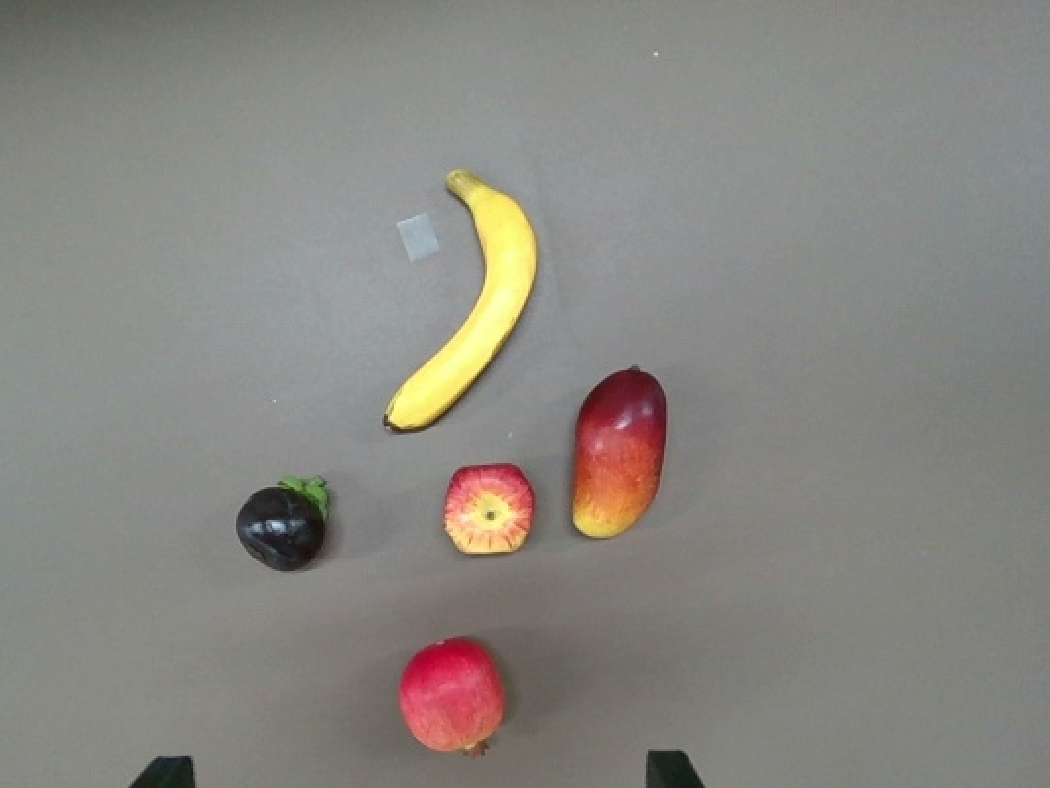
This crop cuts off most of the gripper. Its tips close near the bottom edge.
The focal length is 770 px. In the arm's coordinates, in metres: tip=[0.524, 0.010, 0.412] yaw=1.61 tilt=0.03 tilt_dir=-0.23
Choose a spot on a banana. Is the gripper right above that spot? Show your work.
Banana: pixel (426, 394)
Spot straight below the gripper: (464, 512)
Gap right in the image ≈ -0.025 m
Gap up in the image ≈ 0.081 m
Image right, in the arm's axes = (cos(yaw), sin(yaw)) = (cos(1.61), sin(1.61)) = (-0.039, 0.999)
Image up, in the arm's axes = (-sin(yaw), cos(yaw)) = (-0.999, -0.039)
Move = gap right × image right + gap up × image up = -0.025 × (-0.039, 0.999) + 0.081 × (-0.999, -0.039) = (-0.080, -0.028) m
New position = tip + move = (0.524, 0.010) + (-0.080, -0.028) = (0.444, -0.018) m
Length of the move = √((-0.080)² + (-0.028)²) = 0.085 m
Lined up (within 0.02 m)? 0.085 ≥ 0.02, so no
